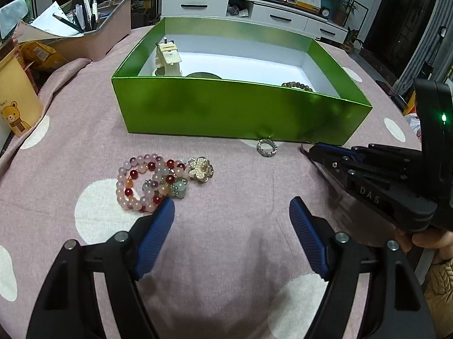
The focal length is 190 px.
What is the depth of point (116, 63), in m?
0.28
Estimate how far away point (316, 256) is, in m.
0.07
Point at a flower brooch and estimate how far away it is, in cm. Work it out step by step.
Position in the image: (201, 169)
Endpoints: (198, 157), (202, 183)
Size in the image = sqrt((202 - 198)^2 + (183 - 157)^2) = 26 px
True size ≈ 2.4 cm
Distance = focal length * true size / size in the image = 190 * 2.4 / 26 = 17.5 cm
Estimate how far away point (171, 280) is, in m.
0.12
